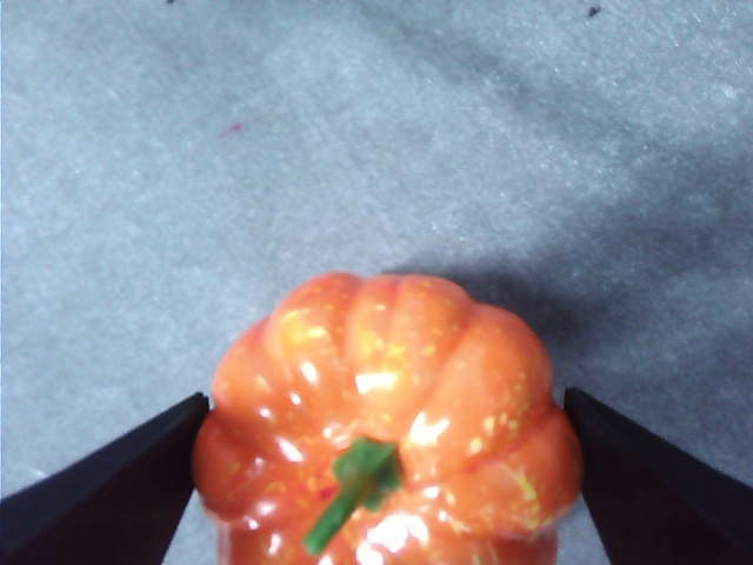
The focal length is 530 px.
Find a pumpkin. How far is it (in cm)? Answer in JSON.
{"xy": [382, 425], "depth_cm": 9.5}
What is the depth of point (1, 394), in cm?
16.0
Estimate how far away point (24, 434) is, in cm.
15.9
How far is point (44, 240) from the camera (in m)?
0.160
